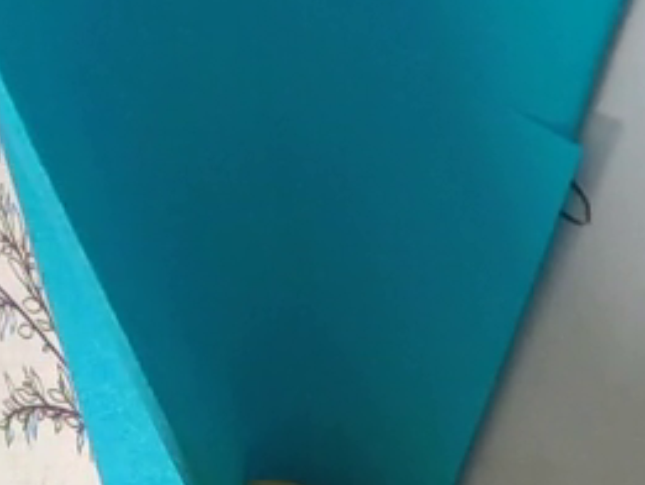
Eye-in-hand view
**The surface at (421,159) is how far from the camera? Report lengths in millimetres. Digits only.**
73

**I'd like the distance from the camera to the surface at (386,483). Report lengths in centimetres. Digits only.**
8.4

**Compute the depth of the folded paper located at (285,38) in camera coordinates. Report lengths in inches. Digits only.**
2.7

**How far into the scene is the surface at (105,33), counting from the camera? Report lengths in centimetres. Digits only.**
6.1

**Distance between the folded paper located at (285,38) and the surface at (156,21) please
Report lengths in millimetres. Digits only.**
10

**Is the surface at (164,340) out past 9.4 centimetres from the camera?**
no

